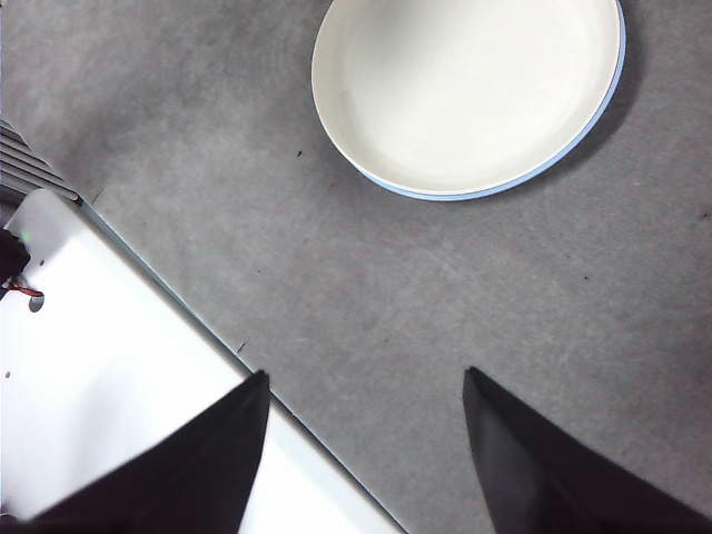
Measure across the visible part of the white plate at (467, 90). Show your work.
Physical span ≈ 19.8 cm
Edges: (314, 100), (610, 100)
Apparent span = 610 − 314 = 296 px
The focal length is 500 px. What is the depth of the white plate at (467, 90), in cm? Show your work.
Distance from the camera = focal length × physical span / apparent span = 500 × 19.8 / 296 = 33.4 cm
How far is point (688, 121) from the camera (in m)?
0.300
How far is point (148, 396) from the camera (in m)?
0.390
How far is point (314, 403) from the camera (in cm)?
34.5
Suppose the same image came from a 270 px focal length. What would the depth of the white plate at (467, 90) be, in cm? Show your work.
Distance from the camera = focal length × physical span / apparent span = 270 × 19.8 / 296 = 18.1 cm
